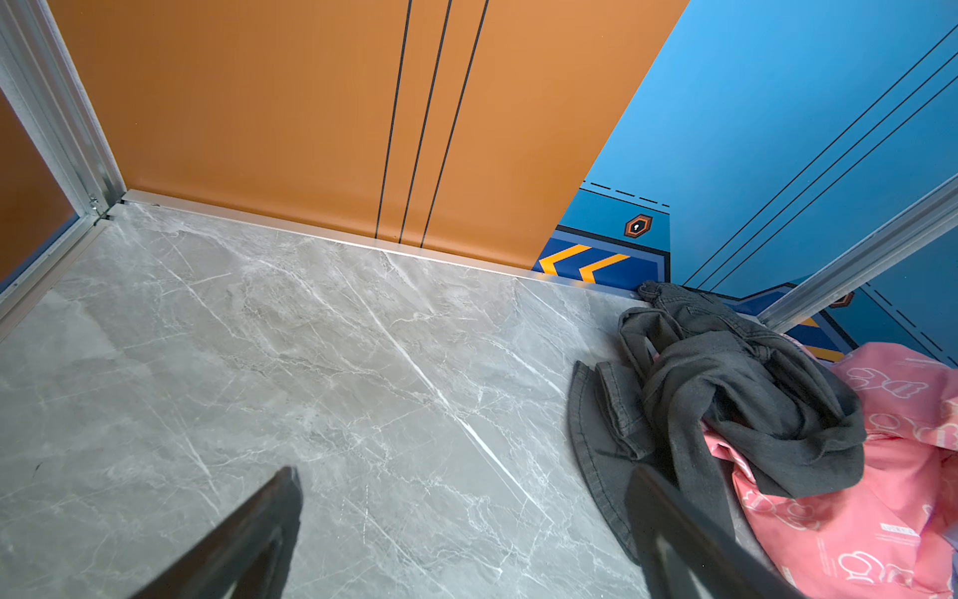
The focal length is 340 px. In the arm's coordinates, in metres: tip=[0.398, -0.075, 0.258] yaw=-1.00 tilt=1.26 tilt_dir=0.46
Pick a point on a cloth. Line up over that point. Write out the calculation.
Cloth: pixel (730, 375)
Going straight down, the gripper lands at: (364, 589)
Offset right in the picture ~ 0.358 m
Offset up in the picture ~ 0.169 m
Picture right, in the arm's axes = (cos(yaw), sin(yaw)) = (cos(-1.00), sin(-1.00)) = (0.540, -0.841)
Picture up, in the arm's axes = (-sin(yaw), cos(yaw)) = (0.841, 0.540)
Move = offset right * picture right + offset up * picture up = 0.358 * (0.540, -0.841) + 0.169 * (0.841, 0.540) = (0.335, -0.210) m
New position = tip + move = (0.398, -0.075) + (0.335, -0.210) = (0.733, -0.285) m
Distance to move = sqrt(0.335**2 + (-0.210)**2) = 0.395 m
Lined up before the move (within 0.02 m)? 0.395 >= 0.02, so no
